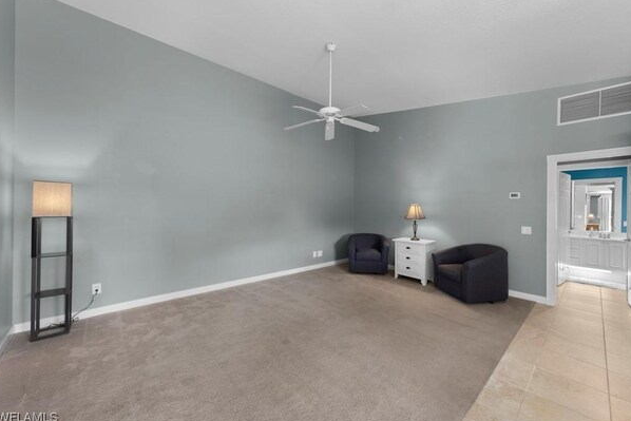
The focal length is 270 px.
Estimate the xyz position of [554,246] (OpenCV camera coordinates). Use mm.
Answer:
(3475, 517, 3877)

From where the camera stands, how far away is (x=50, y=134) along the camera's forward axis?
2874 mm

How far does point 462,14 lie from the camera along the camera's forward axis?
2561mm

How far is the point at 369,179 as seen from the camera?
237 inches

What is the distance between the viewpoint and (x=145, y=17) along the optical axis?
301cm

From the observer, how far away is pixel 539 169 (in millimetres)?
3982

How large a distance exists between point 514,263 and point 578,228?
297 centimetres

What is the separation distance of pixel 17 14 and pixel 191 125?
5.83ft

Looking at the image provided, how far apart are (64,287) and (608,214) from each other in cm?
878

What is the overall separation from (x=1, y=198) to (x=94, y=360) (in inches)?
63.4

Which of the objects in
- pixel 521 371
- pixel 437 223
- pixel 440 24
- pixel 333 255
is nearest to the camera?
pixel 521 371

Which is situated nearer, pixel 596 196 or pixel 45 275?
pixel 45 275

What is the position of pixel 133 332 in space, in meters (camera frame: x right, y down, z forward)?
(-1.83, 1.23, 2.83)

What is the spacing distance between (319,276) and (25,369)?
359 centimetres

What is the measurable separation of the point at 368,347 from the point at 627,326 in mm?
3145

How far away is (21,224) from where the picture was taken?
2.75 m

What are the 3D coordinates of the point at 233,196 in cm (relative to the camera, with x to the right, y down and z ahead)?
(-128, -22, 431)

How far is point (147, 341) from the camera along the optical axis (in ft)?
8.80

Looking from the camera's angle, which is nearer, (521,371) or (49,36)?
(521,371)

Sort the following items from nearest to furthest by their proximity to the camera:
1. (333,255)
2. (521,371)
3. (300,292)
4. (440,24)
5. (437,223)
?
(521,371) → (440,24) → (300,292) → (437,223) → (333,255)

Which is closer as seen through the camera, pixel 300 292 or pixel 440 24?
pixel 440 24

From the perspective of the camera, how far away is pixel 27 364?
7.50 ft

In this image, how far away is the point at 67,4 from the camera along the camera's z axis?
114 inches
